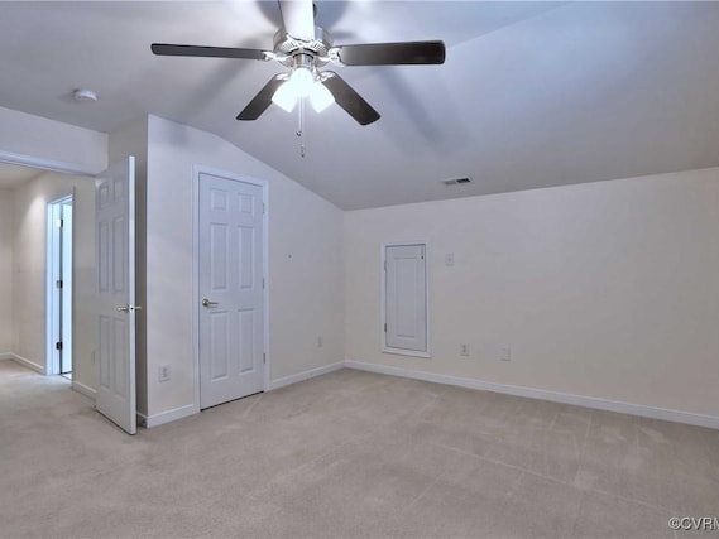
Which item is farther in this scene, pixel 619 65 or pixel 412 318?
pixel 412 318

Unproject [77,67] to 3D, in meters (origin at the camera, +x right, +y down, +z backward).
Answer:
(-1.73, -1.24, -2.31)

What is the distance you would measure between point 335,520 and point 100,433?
201cm

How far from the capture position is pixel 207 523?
5.88 ft

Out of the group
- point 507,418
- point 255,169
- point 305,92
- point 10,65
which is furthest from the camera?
point 255,169

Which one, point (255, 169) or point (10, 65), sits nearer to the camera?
point (10, 65)

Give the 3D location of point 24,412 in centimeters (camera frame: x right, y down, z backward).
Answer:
(-284, 121, -316)

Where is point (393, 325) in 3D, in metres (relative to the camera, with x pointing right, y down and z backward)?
(0.39, 0.65, -4.56)

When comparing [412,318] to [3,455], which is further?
[412,318]

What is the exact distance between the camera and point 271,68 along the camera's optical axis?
2.42 meters

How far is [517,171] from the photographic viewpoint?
343 cm

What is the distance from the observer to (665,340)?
318 centimetres

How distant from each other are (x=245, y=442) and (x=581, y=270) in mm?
3108

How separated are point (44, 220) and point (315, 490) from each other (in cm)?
460

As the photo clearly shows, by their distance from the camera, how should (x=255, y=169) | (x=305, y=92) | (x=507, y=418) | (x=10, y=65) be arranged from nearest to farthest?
(x=305, y=92), (x=10, y=65), (x=507, y=418), (x=255, y=169)

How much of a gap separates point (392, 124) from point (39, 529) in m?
3.20

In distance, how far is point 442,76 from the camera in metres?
2.52

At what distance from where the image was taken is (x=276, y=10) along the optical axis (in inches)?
75.0

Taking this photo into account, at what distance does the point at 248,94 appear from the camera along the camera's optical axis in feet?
8.86

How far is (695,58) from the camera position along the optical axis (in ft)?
7.07

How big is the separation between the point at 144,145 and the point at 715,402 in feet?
15.7

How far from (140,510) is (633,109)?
3686 millimetres

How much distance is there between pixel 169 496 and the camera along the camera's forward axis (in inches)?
78.4
